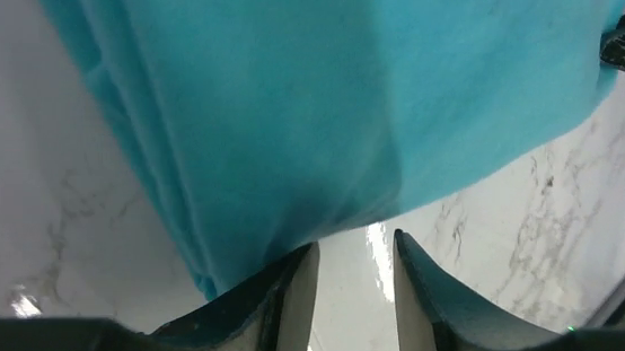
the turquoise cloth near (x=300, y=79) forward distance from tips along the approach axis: 0.015 m
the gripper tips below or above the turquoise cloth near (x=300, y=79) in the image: below
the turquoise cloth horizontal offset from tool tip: 0.012 m to the left
